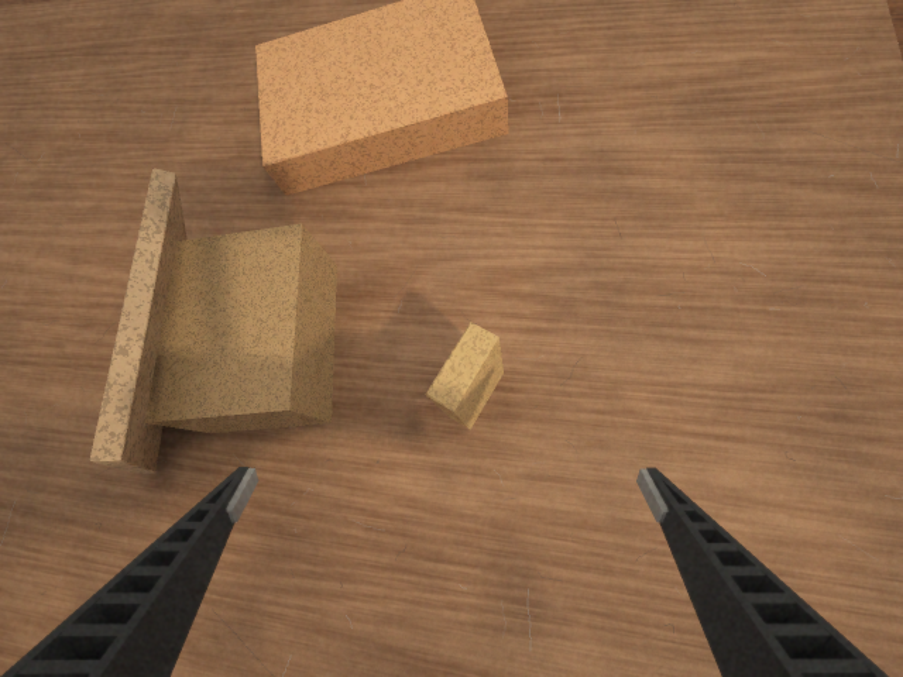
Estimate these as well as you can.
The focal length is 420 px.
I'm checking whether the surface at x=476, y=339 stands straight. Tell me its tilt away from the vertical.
90°.

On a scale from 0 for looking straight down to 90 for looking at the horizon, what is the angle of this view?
21°.

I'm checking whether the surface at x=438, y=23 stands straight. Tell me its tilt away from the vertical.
90°.

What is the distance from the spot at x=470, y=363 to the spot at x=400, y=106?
0.193 m.

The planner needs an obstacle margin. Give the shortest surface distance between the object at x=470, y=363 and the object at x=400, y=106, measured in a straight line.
0.155 m.

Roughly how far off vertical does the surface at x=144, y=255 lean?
56°.

